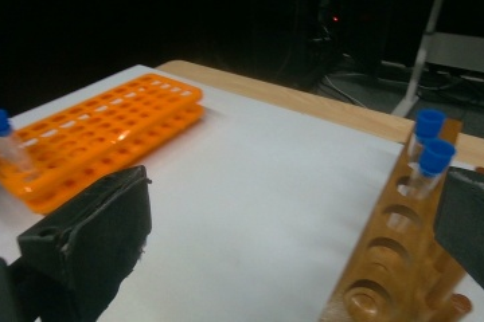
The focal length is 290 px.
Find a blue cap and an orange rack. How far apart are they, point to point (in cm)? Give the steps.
Blue cap: at (438, 150), depth ~ 16.2 cm
Orange rack: at (90, 138), depth ~ 33.0 cm
Gap across the image ~ 29.4 cm
Depth gap = 33.0 - 16.2 = 16.8 cm
Distance = sqrt(gap across the image**2 + depth gap**2) = sqrt(29.4**2 + 16.8**2) = 33.9 cm
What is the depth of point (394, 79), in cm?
190.1
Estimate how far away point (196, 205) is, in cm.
30.7
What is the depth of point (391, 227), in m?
0.173
